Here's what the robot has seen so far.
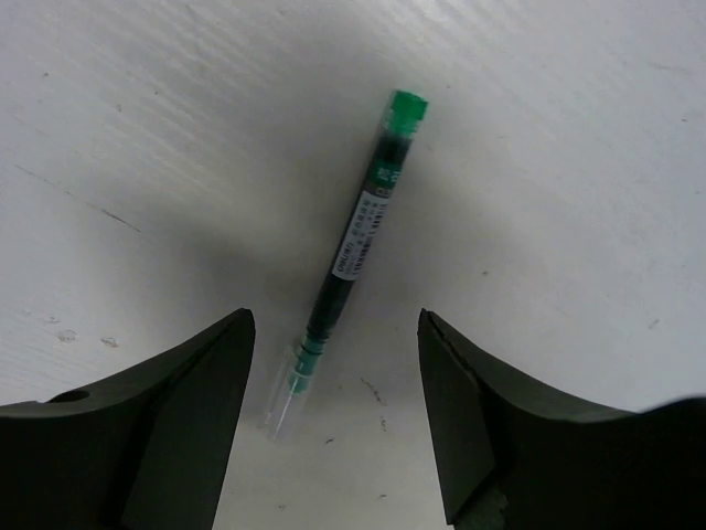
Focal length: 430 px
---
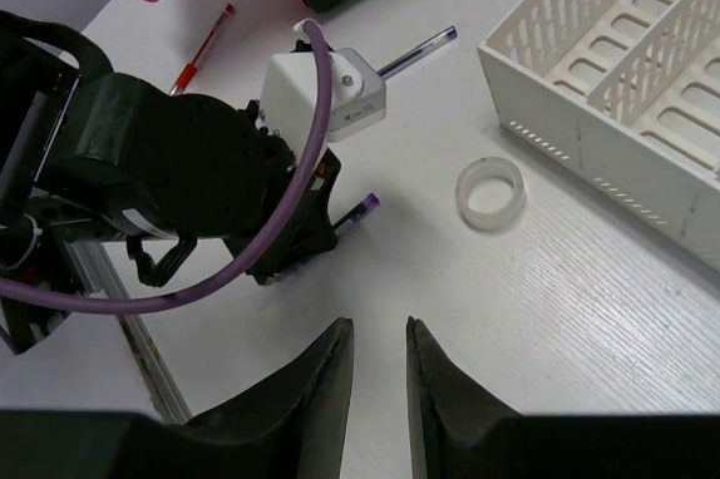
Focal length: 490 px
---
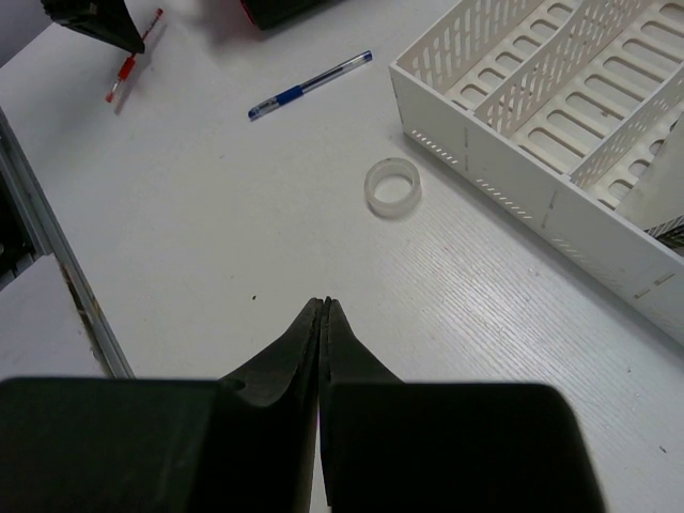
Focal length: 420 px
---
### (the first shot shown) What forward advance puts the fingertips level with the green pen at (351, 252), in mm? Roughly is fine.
That'd be 11 mm.

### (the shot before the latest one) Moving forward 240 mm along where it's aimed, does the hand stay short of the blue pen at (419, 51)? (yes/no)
Yes.

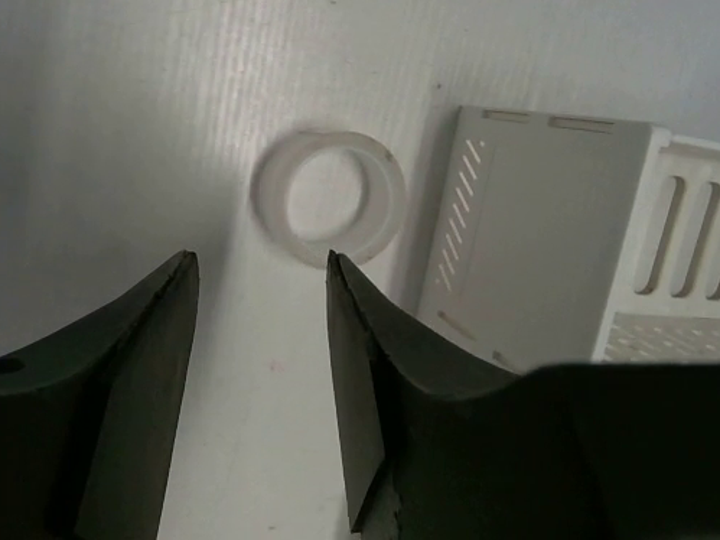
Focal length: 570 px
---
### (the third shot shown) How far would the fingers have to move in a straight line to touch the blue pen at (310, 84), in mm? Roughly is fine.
About 378 mm straight-line.

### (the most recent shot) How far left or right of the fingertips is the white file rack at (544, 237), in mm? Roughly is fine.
Something like 88 mm right.

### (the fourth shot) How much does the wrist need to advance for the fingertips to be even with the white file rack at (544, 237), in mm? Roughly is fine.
I'd say 22 mm.

